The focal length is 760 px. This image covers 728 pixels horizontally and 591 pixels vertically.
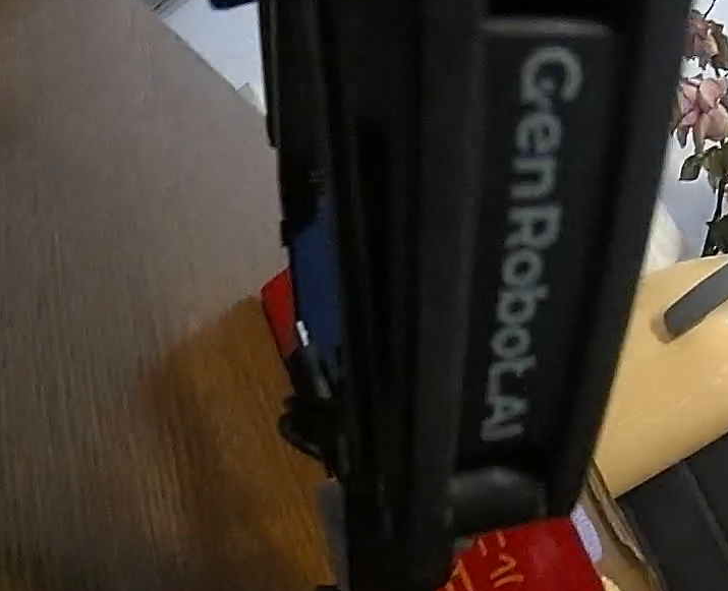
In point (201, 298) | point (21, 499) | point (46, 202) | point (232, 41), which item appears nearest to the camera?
point (21, 499)

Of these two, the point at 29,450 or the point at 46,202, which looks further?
the point at 46,202

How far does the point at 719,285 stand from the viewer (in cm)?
47.3

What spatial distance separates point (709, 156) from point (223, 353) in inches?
22.57

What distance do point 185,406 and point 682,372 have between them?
40.1 centimetres

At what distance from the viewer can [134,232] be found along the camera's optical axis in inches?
9.76

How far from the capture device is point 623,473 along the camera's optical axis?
0.528m

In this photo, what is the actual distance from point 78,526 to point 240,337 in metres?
0.132

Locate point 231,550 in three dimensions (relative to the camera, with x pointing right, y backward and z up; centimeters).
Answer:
(-3.5, -18.6, -6.5)

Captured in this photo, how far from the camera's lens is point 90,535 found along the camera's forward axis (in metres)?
0.146

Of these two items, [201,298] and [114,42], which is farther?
[114,42]

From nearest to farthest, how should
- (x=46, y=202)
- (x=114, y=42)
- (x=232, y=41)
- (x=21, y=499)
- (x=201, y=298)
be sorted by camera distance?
(x=21, y=499) < (x=46, y=202) < (x=201, y=298) < (x=114, y=42) < (x=232, y=41)

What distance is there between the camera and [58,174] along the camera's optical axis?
0.225m

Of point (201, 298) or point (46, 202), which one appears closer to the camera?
point (46, 202)

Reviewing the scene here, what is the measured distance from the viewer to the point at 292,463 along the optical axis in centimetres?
24.7

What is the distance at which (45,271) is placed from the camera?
19.0cm

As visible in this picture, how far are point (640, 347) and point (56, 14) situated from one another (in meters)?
0.424

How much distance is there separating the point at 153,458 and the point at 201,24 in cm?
159.4

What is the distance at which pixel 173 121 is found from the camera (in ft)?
1.153

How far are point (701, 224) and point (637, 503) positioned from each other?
37.0cm

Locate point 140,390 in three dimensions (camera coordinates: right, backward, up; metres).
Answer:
(-0.060, -0.195, -0.024)

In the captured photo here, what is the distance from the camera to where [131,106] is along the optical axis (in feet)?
1.040

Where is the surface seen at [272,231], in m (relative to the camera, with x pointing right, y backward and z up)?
(-0.046, -0.383, 0.033)
